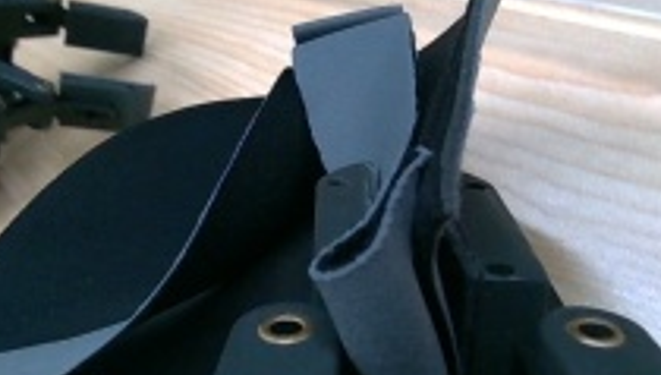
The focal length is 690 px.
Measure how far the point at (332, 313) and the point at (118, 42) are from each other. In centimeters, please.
32.7 centimetres.

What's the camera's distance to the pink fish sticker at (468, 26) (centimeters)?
Not in view.

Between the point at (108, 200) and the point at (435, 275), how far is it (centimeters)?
16.4 centimetres.

